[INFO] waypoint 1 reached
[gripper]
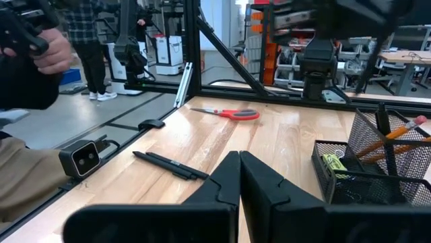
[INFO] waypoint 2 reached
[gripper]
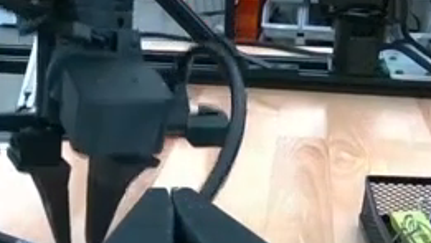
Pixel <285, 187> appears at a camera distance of 452 millimeters.
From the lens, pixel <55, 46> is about 287 millimeters away.
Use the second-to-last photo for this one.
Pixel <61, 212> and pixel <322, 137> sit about 465 millimeters from each other.
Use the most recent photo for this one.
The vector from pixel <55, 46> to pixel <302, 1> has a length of 2171 millimeters.
